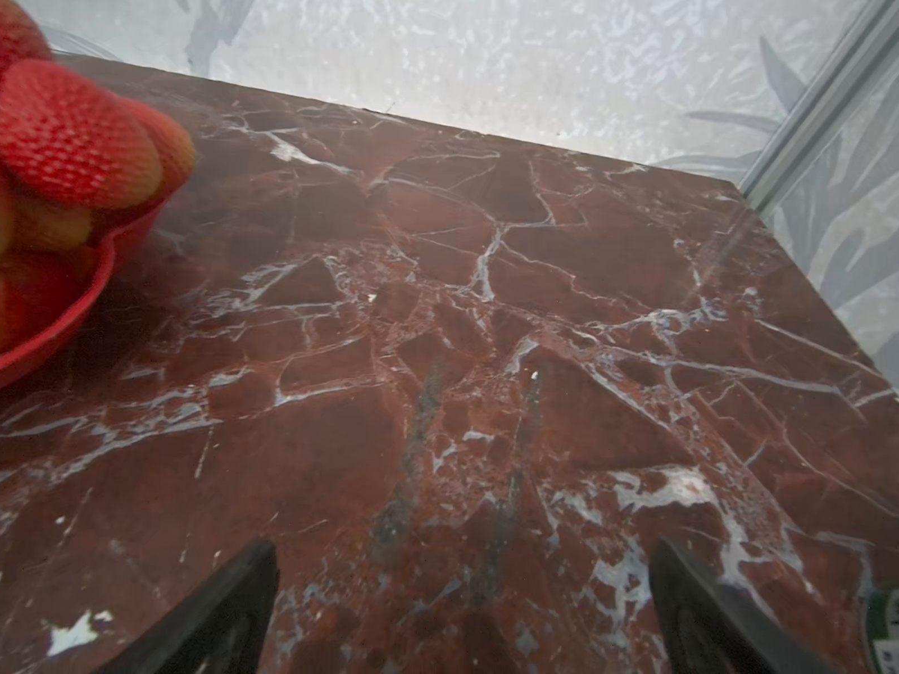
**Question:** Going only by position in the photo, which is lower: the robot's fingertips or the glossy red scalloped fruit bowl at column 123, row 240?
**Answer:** the robot's fingertips

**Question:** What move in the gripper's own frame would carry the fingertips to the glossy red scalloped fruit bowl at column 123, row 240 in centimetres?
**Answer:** 14.0 left / 5.0 up / 10.1 forward

